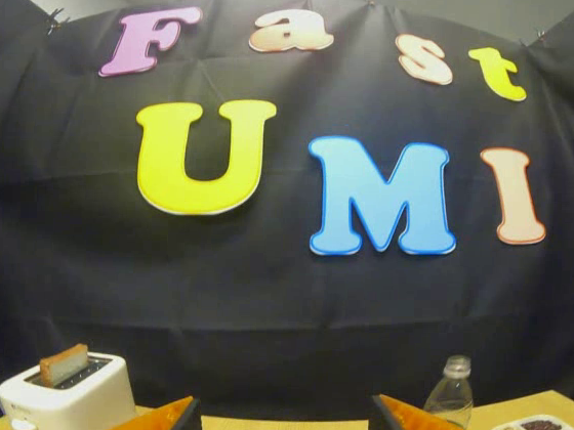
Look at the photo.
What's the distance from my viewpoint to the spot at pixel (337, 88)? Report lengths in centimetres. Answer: around 70.8 cm
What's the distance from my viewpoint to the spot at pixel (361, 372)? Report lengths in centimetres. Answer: around 59.3 cm
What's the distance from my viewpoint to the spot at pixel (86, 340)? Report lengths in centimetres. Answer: around 58.2 cm
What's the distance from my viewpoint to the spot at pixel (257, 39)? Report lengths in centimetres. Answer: around 73.1 cm
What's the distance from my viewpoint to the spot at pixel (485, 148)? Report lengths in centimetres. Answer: around 69.8 cm
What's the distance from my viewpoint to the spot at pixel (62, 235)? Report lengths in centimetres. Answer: around 61.6 cm
